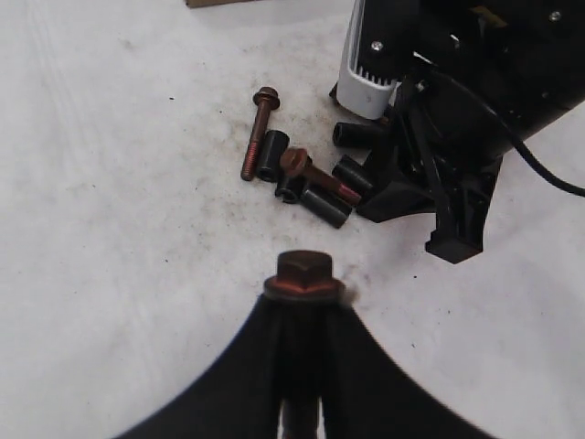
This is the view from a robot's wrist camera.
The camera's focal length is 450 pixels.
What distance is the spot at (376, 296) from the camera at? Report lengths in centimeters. 30.0 centimeters
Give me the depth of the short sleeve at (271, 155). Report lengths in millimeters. 309 millimeters
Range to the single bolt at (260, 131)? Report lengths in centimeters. 32.3 centimeters
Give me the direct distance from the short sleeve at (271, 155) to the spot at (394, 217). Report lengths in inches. 3.7 inches
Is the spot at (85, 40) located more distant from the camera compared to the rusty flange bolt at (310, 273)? yep
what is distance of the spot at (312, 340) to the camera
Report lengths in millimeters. 104 millimeters
